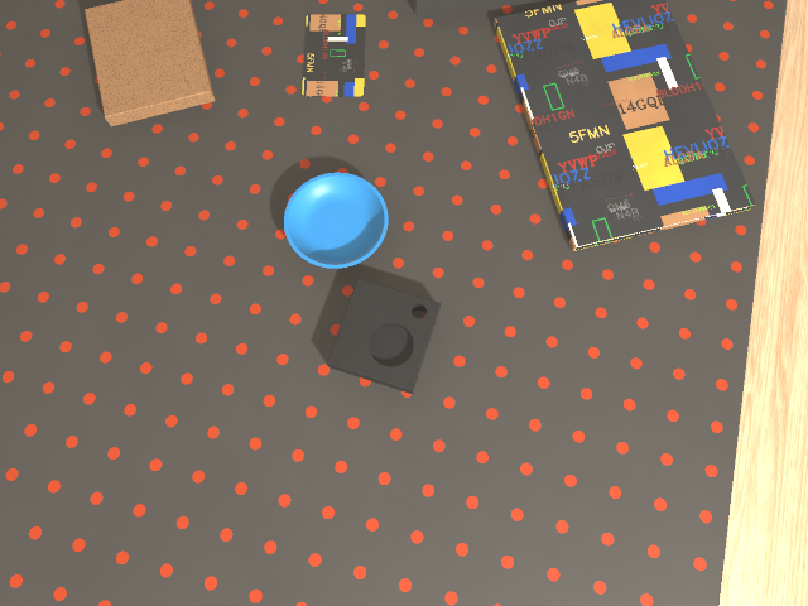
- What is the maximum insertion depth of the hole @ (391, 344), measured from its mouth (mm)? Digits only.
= 6
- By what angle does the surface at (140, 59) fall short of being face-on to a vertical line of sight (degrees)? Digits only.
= 0
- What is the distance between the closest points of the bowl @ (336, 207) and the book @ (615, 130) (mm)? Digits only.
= 139
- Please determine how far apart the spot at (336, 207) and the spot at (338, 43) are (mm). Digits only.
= 162
